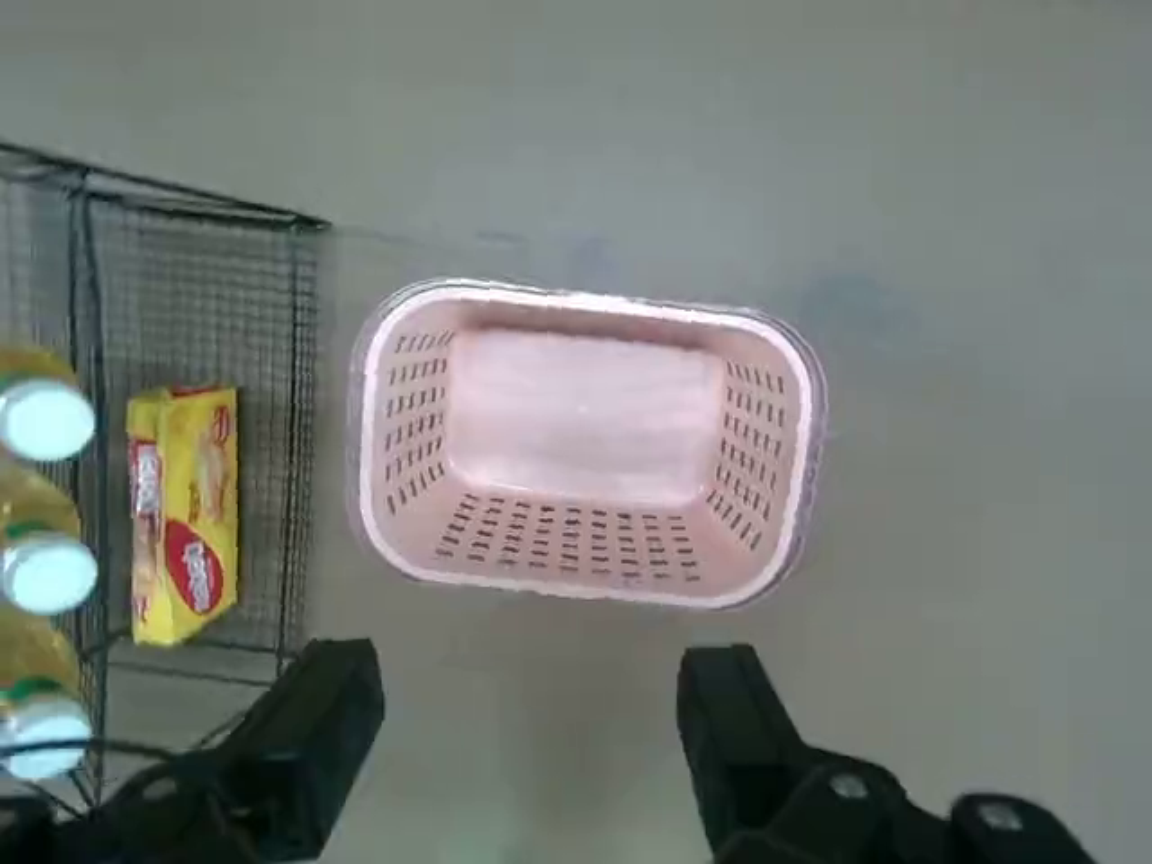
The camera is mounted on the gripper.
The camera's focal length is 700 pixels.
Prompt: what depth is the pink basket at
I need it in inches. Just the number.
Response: 21.6

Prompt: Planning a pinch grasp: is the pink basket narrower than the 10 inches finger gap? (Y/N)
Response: Y.

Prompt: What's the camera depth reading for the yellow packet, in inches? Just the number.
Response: 21.8

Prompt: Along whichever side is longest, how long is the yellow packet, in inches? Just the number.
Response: 8.1

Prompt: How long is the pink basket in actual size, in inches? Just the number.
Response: 11.7

